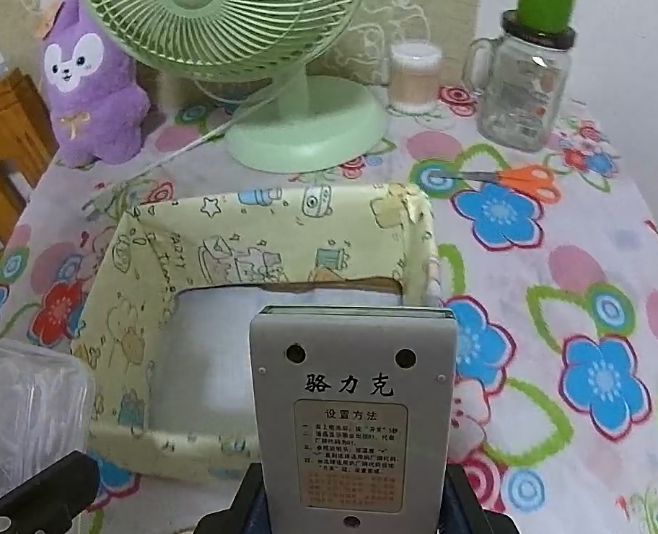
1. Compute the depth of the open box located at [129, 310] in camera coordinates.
264 millimetres
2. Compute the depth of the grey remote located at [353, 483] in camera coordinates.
93 millimetres
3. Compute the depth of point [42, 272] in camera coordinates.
393 millimetres
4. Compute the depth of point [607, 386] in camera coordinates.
268 millimetres
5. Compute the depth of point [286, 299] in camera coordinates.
327 millimetres
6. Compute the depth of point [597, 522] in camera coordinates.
210 millimetres
